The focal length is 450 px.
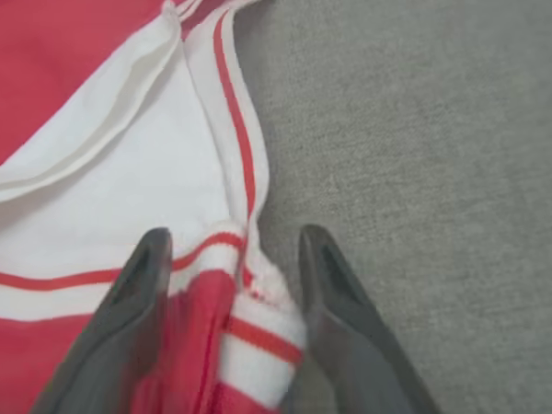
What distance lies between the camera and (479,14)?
0.14 m

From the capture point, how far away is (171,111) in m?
0.15

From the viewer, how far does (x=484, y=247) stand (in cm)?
11.1

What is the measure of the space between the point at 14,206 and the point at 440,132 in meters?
0.13

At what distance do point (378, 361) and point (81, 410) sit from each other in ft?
0.15

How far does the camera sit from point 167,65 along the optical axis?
6.21 inches

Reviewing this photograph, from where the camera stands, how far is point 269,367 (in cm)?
9.6

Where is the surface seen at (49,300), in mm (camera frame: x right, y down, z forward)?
(-68, 28, 129)

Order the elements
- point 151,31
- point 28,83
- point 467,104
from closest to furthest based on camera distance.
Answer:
point 467,104
point 151,31
point 28,83

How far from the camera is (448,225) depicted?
0.12m

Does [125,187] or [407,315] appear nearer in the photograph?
[407,315]

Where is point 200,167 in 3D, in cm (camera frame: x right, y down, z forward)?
(-2.3, -1.2, 13.4)

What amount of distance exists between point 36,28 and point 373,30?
16.3 centimetres

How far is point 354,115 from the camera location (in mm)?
137

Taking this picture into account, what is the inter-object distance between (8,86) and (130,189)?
108 millimetres

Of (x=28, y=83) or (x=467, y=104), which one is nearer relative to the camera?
(x=467, y=104)

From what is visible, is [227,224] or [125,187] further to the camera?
[125,187]

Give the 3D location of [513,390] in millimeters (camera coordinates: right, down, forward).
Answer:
(48, 37, 97)

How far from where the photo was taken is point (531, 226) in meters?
0.11

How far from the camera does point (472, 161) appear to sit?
0.12 meters

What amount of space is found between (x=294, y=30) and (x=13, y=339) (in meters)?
0.14

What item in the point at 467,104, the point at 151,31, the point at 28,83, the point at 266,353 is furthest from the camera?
the point at 28,83

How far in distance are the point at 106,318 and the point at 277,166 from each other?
7.1cm
